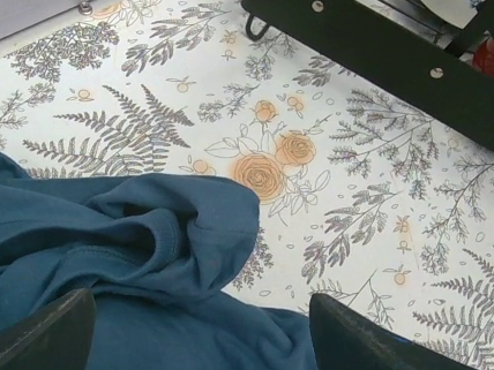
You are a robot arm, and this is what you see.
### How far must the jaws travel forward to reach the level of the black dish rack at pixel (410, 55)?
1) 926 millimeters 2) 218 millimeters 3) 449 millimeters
2

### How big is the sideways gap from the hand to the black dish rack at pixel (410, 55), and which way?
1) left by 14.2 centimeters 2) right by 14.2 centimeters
2

